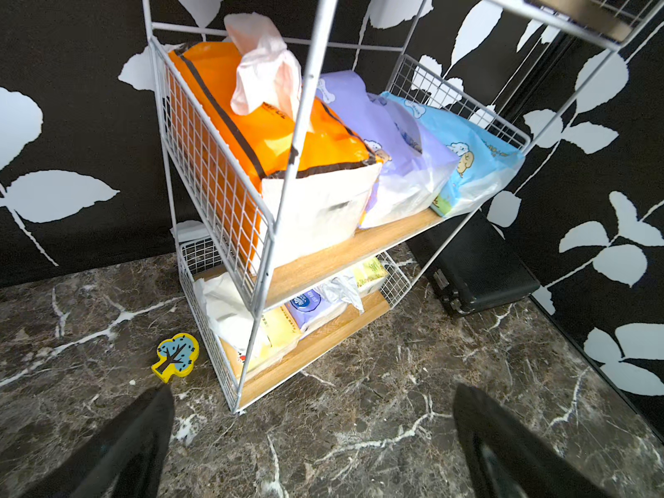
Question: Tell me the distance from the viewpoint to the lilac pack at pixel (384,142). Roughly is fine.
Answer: Close to 22 centimetres.

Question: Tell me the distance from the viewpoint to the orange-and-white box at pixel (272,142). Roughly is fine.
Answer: Close to 15 centimetres.

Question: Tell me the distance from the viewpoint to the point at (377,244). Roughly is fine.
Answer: Close to 23 centimetres.

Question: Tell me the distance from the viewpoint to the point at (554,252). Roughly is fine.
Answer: Close to 69 centimetres.

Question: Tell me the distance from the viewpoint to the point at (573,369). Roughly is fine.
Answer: Close to 58 centimetres.

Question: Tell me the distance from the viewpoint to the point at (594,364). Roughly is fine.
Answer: Close to 64 centimetres.

